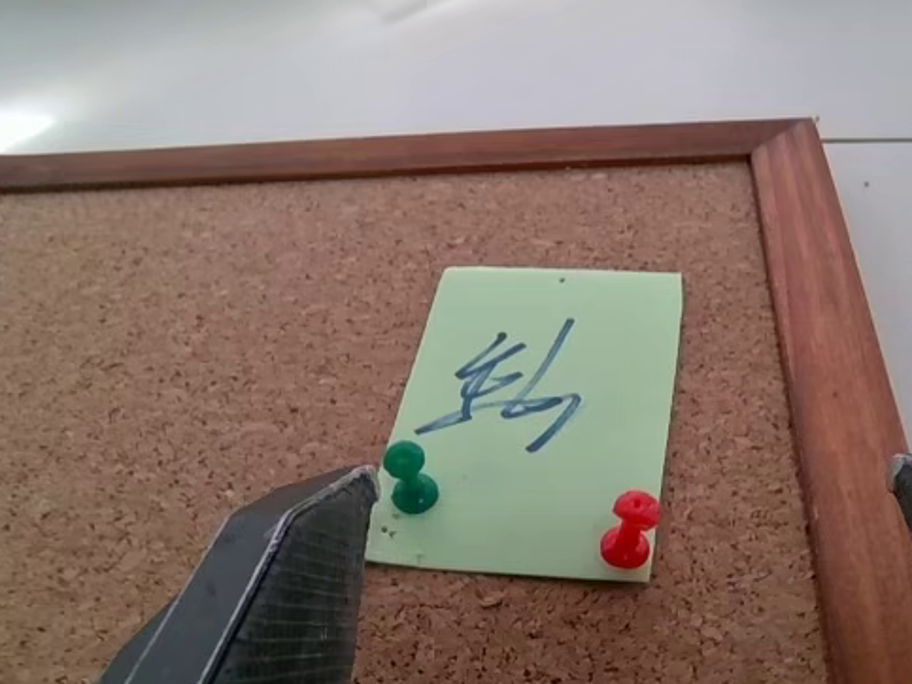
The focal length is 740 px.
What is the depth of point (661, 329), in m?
0.151
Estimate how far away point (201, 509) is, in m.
0.132
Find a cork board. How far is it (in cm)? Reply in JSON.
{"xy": [168, 341], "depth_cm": 16.3}
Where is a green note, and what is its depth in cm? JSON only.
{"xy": [531, 426], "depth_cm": 13.8}
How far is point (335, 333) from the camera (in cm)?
16.0
